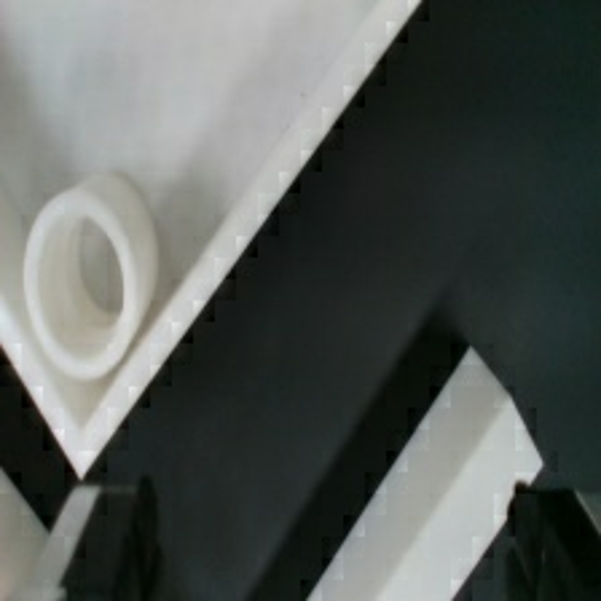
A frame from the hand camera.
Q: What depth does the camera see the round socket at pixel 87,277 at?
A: 0.154 m.
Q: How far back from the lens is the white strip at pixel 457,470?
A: 0.148 m.
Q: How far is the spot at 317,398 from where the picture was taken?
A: 0.168 m.
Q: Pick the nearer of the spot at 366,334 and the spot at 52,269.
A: The spot at 52,269.
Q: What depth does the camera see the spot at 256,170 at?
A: 0.152 m.
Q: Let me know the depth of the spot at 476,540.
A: 0.150 m.
